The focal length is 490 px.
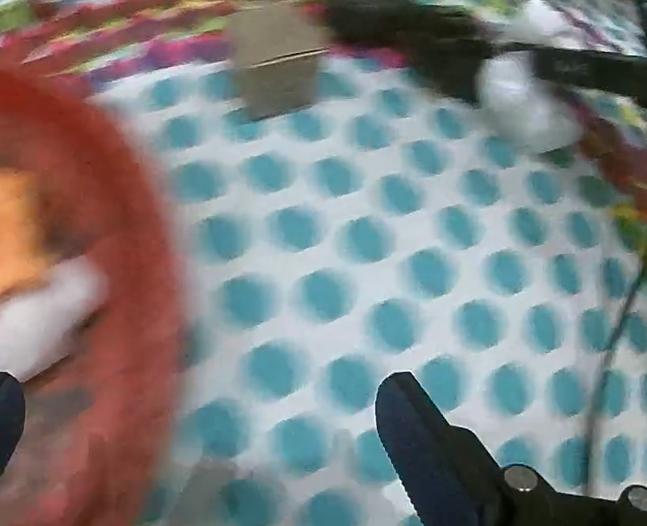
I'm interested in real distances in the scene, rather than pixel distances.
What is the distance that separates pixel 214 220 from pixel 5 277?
102mm

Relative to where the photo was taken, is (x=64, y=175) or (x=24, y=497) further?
(x=64, y=175)

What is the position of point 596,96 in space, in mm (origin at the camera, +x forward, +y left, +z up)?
(326, -224, 122)

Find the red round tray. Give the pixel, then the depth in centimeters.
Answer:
(155,213), 17.9 centimeters

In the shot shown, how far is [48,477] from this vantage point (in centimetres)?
16.0

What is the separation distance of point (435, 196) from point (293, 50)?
0.104m

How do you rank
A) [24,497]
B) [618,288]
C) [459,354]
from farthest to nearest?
[618,288] > [459,354] > [24,497]

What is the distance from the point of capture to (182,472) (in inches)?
6.85

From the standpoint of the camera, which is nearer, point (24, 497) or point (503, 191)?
point (24, 497)

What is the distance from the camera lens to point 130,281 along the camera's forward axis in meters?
0.204

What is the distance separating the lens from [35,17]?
26.8 cm

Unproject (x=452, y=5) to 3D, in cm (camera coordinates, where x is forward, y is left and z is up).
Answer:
(34.7, -11.6, 20.2)

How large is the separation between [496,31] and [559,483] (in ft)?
1.029

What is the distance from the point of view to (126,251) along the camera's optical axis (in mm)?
210

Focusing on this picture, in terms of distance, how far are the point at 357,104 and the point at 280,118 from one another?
4.8 cm

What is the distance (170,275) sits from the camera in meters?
0.169

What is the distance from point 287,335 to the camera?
8.15 inches

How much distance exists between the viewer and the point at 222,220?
8.93 inches
